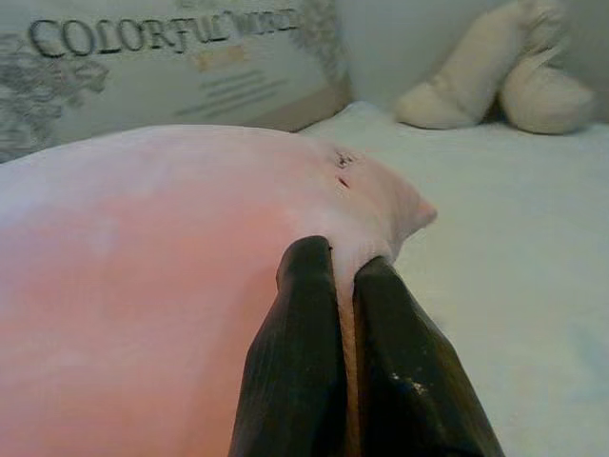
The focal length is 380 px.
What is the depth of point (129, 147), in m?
0.191
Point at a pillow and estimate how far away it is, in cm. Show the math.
Pixel: (455, 99)
Edge pixels: (452, 55), (494, 96)
Span in the image = √((494 - 452)² + (96 - 55)²) = 59 px
Real span ≈ 16.2 cm
Distance from the camera = focal length · real span / span in the image = 380 · 16.2 / 59 = 104.3 cm
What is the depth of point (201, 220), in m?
0.140
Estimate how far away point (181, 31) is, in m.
0.810
